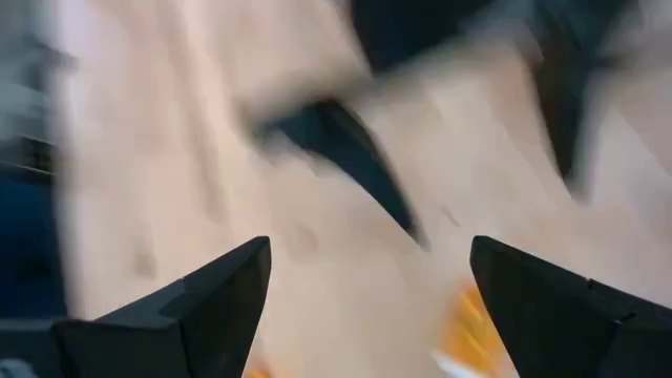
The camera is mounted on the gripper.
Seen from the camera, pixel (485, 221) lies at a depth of 29.7 cm.
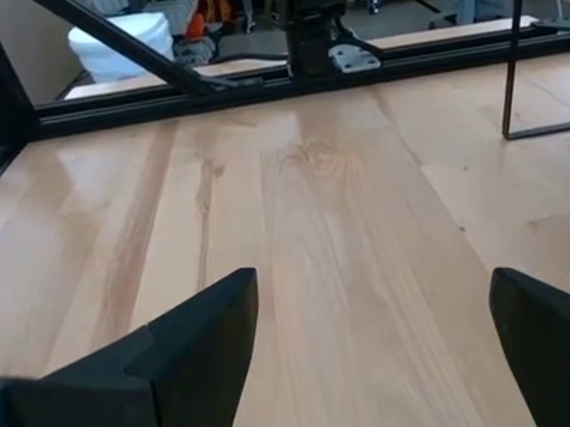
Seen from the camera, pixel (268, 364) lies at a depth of 26.1 cm.
